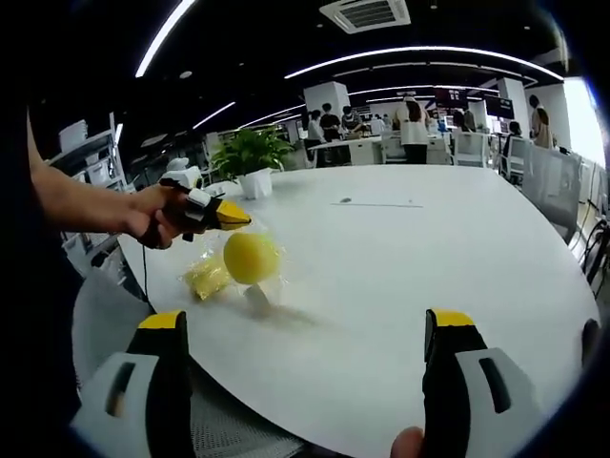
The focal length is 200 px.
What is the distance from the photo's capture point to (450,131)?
7.538 ft

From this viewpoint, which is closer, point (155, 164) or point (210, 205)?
point (210, 205)

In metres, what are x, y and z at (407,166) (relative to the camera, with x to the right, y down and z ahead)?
(0.536, -0.311, 0.937)

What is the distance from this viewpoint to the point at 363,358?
18.9 cm

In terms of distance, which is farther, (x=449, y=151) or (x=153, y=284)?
(x=449, y=151)

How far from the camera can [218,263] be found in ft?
1.240

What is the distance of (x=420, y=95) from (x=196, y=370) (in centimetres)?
798.3

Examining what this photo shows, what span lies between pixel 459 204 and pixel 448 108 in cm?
296.1

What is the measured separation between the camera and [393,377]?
15.5 centimetres

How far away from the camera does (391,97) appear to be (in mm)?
5430

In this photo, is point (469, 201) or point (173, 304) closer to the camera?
point (173, 304)

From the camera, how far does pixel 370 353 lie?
0.633 feet

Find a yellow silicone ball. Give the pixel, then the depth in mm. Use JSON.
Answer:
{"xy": [251, 258], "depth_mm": 254}

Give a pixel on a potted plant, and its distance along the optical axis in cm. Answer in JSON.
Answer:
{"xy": [251, 158], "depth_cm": 81.0}

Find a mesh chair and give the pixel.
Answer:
[100,309]

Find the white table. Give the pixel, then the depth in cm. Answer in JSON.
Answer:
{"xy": [429, 258], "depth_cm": 31.4}

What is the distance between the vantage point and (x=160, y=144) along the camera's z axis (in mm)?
4593

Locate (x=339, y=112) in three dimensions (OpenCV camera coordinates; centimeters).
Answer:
(95.7, -322.8, 504.1)

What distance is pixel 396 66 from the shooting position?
3560 millimetres

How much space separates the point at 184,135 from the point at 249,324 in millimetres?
6823

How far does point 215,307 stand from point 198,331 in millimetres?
59
